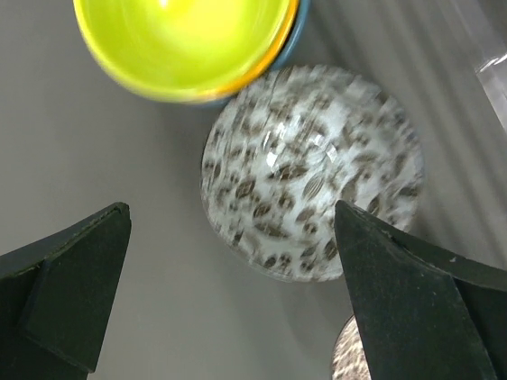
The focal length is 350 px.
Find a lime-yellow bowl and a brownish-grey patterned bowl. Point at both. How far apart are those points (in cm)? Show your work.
Lime-yellow bowl: pixel (176, 22), depth: about 19.7 cm
Brownish-grey patterned bowl: pixel (310, 137), depth: about 23.0 cm
Gap in the image plane: about 10.4 cm
Depth gap = 23.0 - 19.7 = 3.3 cm
Straight-line distance = sqrt(gap in the image plane^2 + depth gap^2) = sqrt(10.4^2 + 3.3^2) = 10.9 cm
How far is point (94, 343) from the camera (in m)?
0.112
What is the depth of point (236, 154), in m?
0.225
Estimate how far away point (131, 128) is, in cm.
27.5
